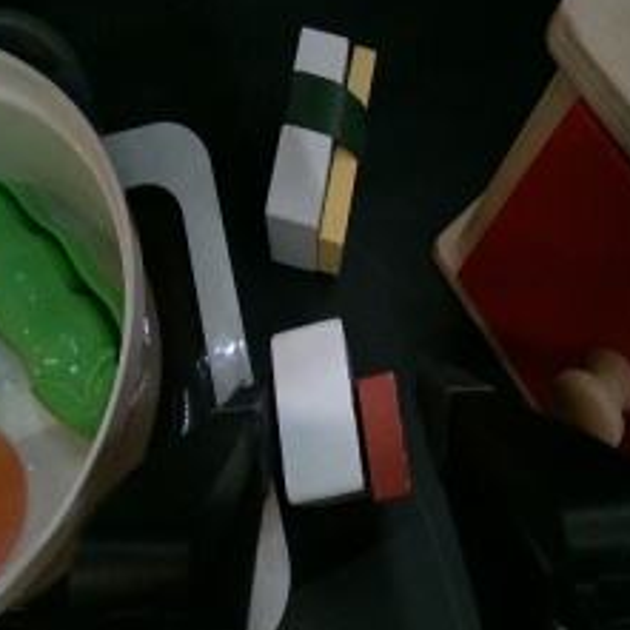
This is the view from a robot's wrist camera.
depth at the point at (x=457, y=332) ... 20.3 cm
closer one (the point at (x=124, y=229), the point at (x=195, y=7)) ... The point at (x=124, y=229)
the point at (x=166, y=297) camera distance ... 16.6 cm
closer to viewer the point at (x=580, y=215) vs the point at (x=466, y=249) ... The point at (x=580, y=215)
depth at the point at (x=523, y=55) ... 24.9 cm
